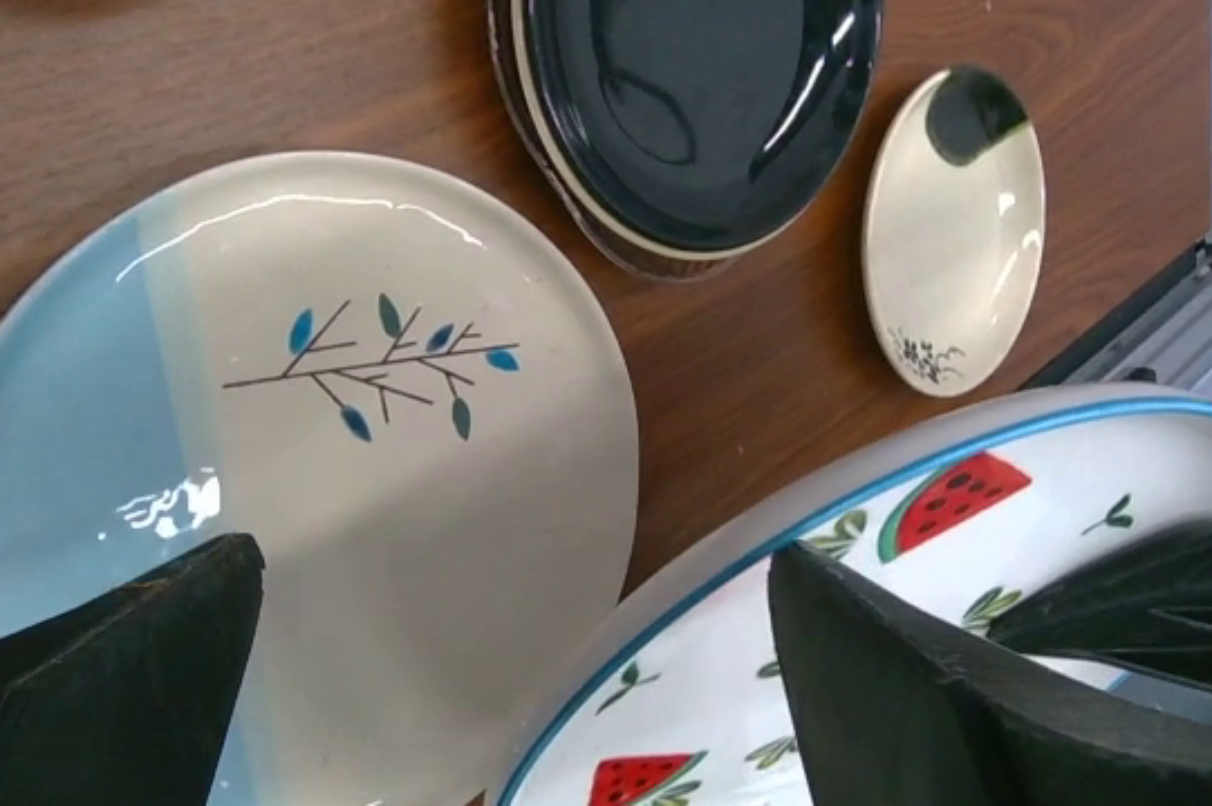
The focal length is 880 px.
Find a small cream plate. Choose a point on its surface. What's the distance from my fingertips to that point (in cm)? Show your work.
Where the fingertips would meet: at (512, 554), depth ≈ 14.8 cm
Small cream plate: at (957, 189), depth ≈ 42.1 cm
Forward = object depth − fingertip depth = 42.1 − 14.8 = 27.3 cm
Right of the fingertips ≈ 20.0 cm
Down from the fingertips ≈ -13.2 cm
Straight-line distance = √(forward² + right² + down²) = √(27.3² + 20.0² + (-13.2)²) = 36.3 cm
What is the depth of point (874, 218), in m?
0.371
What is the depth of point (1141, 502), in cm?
20.6
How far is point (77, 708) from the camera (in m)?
0.090
